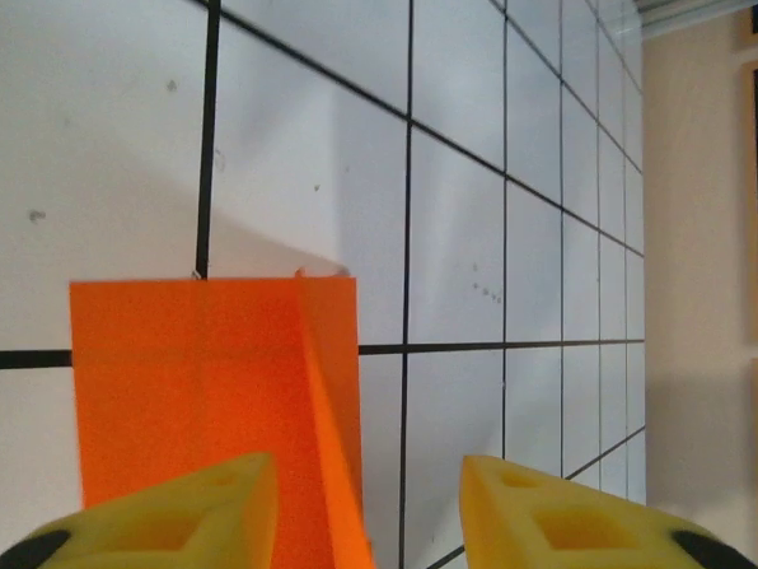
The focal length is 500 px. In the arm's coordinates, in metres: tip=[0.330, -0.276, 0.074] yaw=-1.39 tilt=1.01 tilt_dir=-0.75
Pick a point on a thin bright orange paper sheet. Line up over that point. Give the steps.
Thin bright orange paper sheet: pixel (199, 374)
Spot straight below the gripper: (179, 435)
Offset right in the picture ≈ 0.005 m
Offset up in the picture ≈ 0.016 m
Picture right, in the arm's axes = (cos(yaw), sin(yaw)) = (cos(-1.39), sin(-1.39)) = (0.180, -0.984)
Picture up, in the arm's axes = (-sin(yaw), cos(yaw)) = (0.984, 0.180)
Move = offset right · picture right + offset up · picture up = 0.005 · (0.180, -0.984) + 0.016 · (0.984, 0.180) = (0.017, -0.002) m
Goal = tip + move = (0.330, -0.276) + (0.017, -0.002) = (0.347, -0.278) m
Length of the move = √(0.017² + (-0.002)²) = 0.017 m
Lined up to begin with (within 0.02 m)? 0.017 < 0.02, so yes
